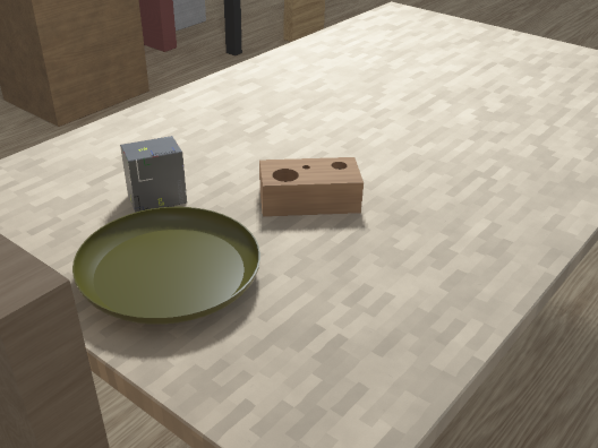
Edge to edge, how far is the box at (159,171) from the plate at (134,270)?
38 millimeters.

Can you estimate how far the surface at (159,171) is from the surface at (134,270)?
143 millimeters.

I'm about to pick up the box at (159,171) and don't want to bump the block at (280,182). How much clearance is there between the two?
92 millimeters.

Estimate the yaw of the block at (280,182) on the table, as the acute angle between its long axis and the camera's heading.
83 deg.

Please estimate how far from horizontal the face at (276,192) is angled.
90 deg.

